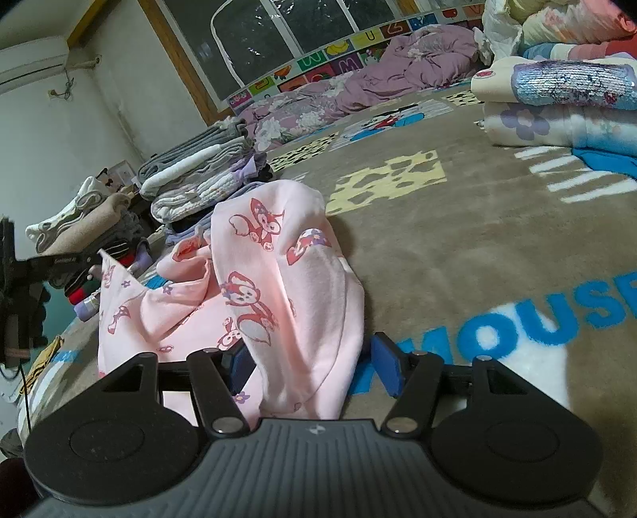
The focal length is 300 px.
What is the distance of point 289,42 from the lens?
1362mm

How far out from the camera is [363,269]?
203 mm

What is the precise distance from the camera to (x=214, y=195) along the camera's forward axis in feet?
1.777

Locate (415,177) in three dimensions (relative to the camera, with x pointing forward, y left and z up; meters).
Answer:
(0.295, -0.108, 0.099)

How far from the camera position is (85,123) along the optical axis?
152.5cm

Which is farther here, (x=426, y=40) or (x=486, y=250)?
(x=426, y=40)

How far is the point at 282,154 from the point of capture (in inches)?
38.26

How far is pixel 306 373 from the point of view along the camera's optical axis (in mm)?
123

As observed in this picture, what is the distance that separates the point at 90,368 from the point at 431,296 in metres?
0.383

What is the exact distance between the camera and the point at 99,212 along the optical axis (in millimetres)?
457

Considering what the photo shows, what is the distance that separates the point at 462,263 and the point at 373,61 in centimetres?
164.0

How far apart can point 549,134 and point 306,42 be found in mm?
1668

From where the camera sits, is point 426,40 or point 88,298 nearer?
point 88,298

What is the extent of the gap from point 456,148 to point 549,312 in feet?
0.915

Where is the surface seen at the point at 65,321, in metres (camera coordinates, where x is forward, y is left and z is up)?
(0.955, 1.107, -0.232)

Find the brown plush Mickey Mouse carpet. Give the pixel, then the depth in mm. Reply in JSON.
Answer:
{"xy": [478, 239], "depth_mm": 168}

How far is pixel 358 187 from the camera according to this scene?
0.344m

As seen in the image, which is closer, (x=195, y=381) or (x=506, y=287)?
(x=195, y=381)
